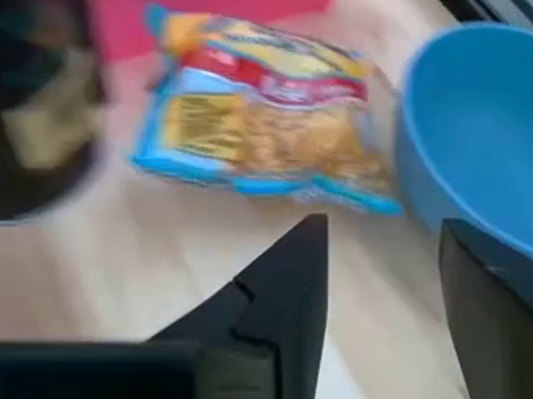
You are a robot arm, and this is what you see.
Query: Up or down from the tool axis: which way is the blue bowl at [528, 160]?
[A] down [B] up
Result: [A]
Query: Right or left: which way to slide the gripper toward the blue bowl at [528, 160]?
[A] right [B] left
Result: [A]
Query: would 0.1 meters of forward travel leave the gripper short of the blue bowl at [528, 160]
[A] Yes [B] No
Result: [A]
